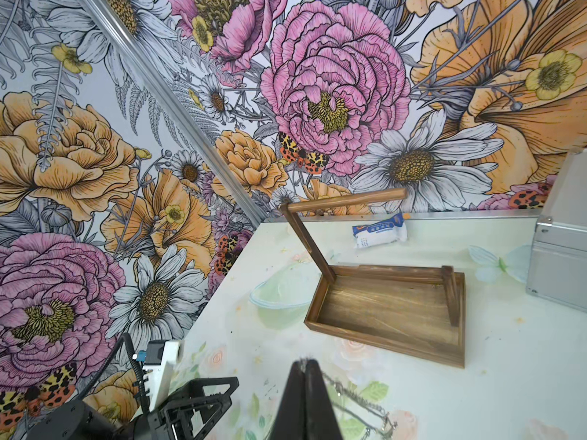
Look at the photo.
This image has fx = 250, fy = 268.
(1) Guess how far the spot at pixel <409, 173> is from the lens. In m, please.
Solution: 0.592 meters
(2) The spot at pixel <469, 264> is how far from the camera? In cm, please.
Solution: 48.6 centimeters
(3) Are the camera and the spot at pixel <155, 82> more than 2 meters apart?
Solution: nope
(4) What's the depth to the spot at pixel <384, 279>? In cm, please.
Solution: 54.9 centimeters
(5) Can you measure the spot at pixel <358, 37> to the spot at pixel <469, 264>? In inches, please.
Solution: 18.2 inches
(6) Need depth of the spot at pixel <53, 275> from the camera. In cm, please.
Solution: 59.6 centimeters
